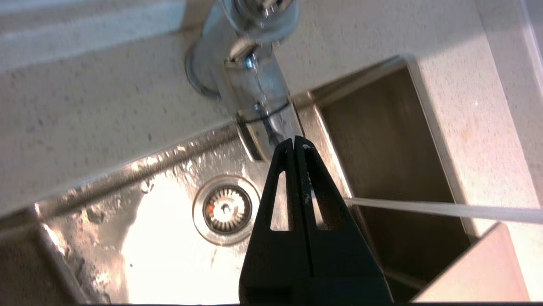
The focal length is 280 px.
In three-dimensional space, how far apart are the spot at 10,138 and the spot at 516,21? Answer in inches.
I'd say 21.9 inches.
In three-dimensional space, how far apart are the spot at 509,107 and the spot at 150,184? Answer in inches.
I'd say 21.6 inches.
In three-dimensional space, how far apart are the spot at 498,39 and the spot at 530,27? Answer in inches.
I'd say 1.3 inches.
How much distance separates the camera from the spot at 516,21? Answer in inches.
Roughly 13.9 inches.
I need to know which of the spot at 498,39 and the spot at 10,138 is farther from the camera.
The spot at 498,39 lies farther out.
